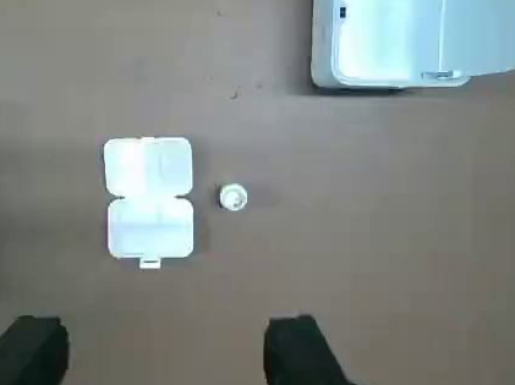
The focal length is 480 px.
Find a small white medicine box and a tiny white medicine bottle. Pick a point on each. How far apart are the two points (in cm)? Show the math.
Small white medicine box: at (147, 198), depth ~ 61.0 cm
Tiny white medicine bottle: at (233, 198), depth ~ 57.5 cm
Difference in the image plane ~ 10.7 cm
Depth difference = 61.0 - 57.5 = 3.5 cm
Distance = sqrt(difference in the image plane**2 + depth difference**2) = sqrt(10.7**2 + 3.5**2) = 11.3 cm
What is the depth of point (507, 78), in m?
0.599
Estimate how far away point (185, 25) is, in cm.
59.2
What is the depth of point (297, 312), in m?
0.644
